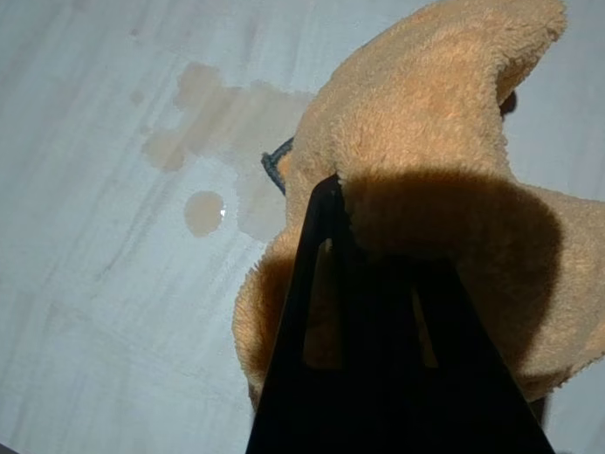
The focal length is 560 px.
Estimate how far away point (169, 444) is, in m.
0.255
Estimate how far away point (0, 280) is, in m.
0.269
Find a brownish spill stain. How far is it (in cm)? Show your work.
Location: (205, 209)
Edges: (204, 191), (204, 236)
Size in pixels = 236 − 191 = 45 px
Physical size ≈ 2.1 cm
Depth = focal length × physical size / size in pixels = 560 × 2.1 / 45 = 26.1 cm
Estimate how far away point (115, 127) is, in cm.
26.8
